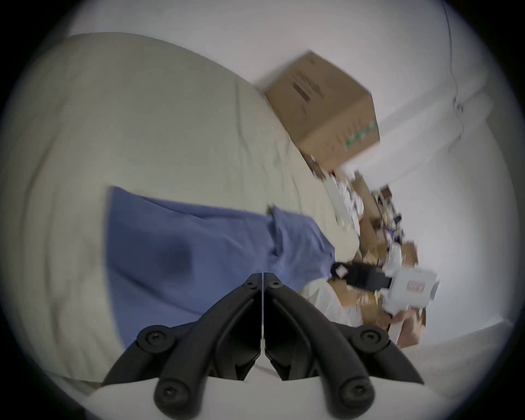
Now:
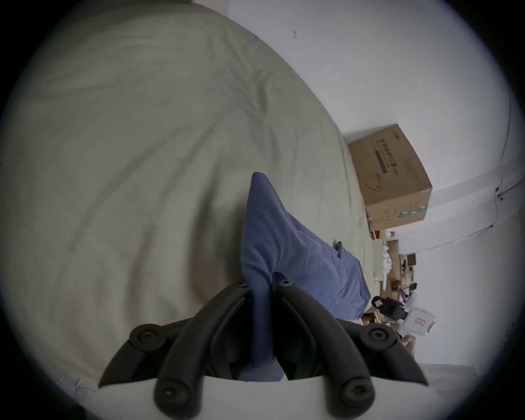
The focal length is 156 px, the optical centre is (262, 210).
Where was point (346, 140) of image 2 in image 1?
[259, 89]
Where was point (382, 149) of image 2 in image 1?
[299, 79]
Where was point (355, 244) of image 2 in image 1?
[265, 185]
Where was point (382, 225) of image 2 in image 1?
[333, 162]
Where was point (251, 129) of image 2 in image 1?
out of view
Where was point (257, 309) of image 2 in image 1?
on the gripper
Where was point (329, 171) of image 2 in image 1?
[181, 107]
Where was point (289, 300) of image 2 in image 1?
on the gripper
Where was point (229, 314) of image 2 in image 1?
on the gripper
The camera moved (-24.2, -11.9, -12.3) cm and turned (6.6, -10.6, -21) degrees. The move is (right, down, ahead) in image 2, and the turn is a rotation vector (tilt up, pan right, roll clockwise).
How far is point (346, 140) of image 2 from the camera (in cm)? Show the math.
In image 1: (259, 89)
Lens distortion: too large to triangulate
Depth ≈ 109.2 cm
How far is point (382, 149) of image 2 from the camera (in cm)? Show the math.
In image 1: (299, 79)
Lens distortion: too large to triangulate
Depth ≈ 86.2 cm
